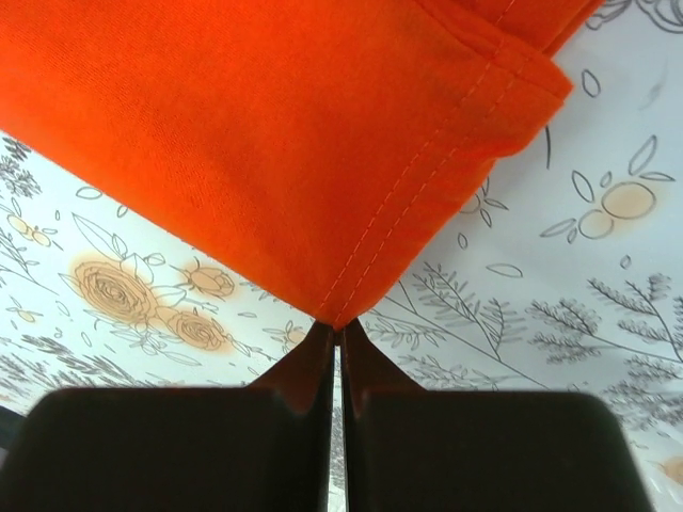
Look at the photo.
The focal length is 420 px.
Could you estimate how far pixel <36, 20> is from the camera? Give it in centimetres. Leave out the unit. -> 11.1
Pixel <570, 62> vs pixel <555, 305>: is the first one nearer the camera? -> yes
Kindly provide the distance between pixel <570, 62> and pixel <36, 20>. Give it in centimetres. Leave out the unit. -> 13.6
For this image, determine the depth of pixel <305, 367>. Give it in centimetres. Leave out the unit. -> 9.0
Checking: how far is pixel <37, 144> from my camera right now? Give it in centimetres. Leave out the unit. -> 13.4
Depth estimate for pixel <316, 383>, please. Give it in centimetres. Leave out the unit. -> 8.1
